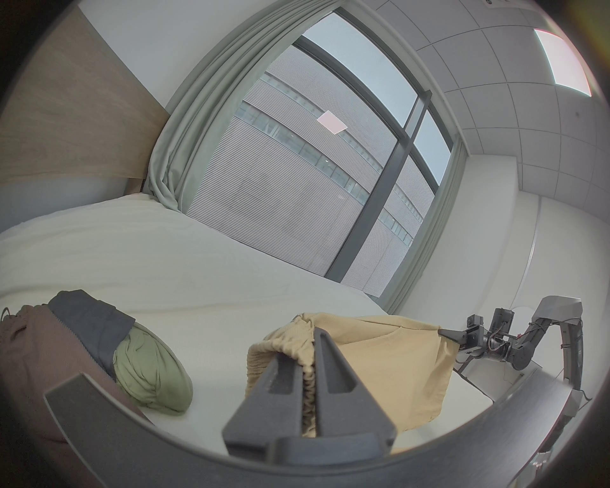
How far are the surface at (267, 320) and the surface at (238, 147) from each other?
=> Roughly 1.03 m in a straight line.
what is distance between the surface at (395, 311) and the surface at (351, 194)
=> Roughly 1.45 m.
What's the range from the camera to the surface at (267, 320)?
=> 0.44 m or so.
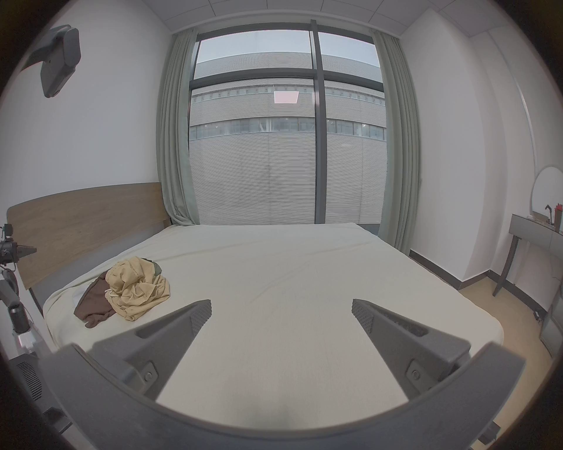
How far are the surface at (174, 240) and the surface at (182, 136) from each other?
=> Roughly 1.01 m in a straight line.
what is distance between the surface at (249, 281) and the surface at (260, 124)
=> Roughly 1.46 m.
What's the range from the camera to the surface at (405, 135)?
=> 1.12 m or so.
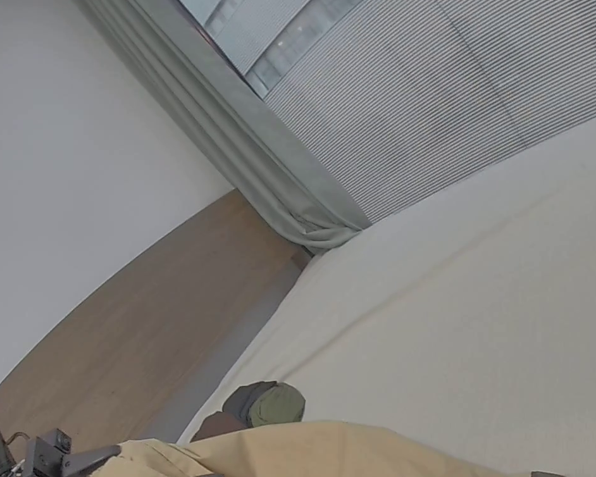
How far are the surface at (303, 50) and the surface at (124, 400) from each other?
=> Roughly 1.33 m in a straight line.
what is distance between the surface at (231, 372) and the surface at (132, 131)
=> Roughly 1.07 m.
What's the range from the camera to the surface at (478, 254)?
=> 0.53 m or so.
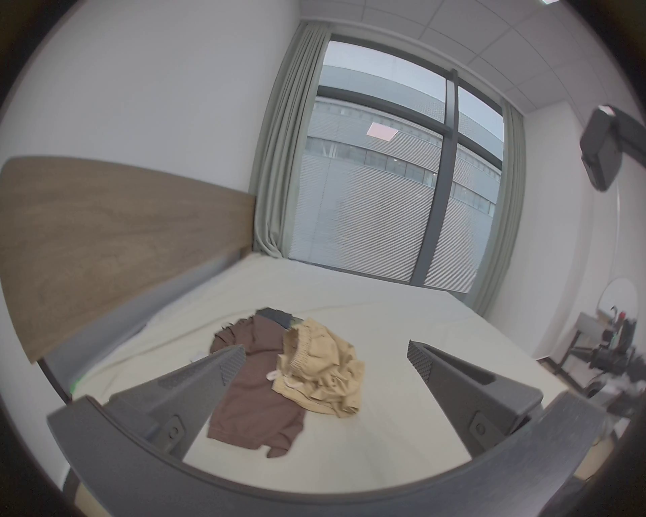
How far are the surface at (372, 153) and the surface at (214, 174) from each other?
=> Roughly 1.29 m in a straight line.
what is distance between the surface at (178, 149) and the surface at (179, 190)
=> Roughly 0.17 m.
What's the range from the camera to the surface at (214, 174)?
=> 0.77 m or so.
